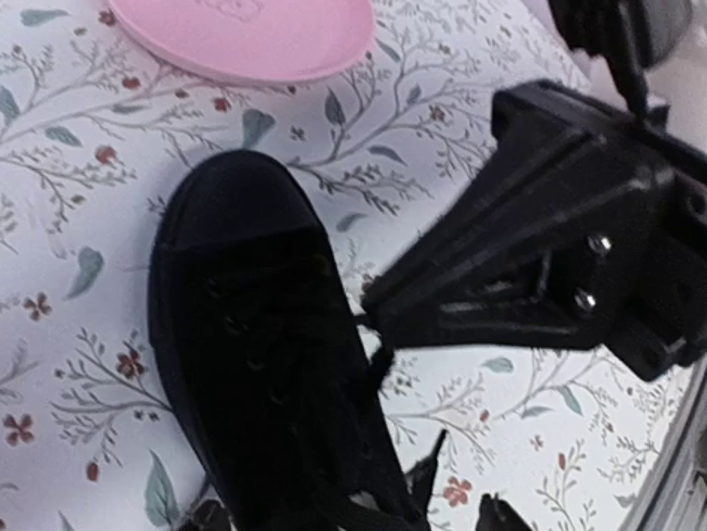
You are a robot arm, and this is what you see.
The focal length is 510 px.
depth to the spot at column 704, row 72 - 0.110 m
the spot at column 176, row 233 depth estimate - 0.205 m
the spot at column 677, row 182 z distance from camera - 0.123 m
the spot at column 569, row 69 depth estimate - 0.528 m
